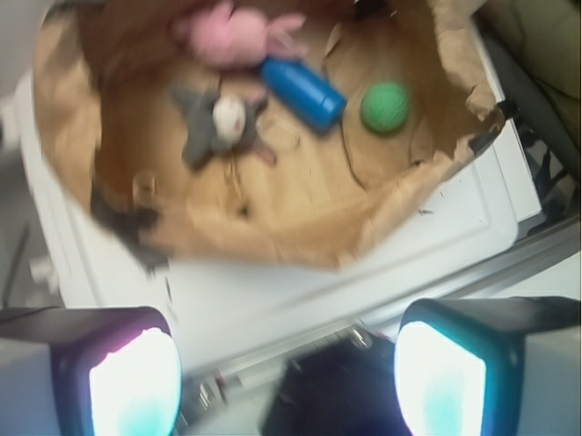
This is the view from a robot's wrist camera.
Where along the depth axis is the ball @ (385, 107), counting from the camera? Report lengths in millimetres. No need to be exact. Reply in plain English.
244 mm from the camera.
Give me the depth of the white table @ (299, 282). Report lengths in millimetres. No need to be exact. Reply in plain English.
Roughly 268 mm.
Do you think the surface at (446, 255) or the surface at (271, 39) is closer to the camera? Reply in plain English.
The surface at (271, 39) sits closer.
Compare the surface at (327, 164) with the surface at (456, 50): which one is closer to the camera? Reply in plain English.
The surface at (456, 50) is nearer.
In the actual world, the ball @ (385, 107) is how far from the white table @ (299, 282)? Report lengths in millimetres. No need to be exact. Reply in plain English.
~165 mm
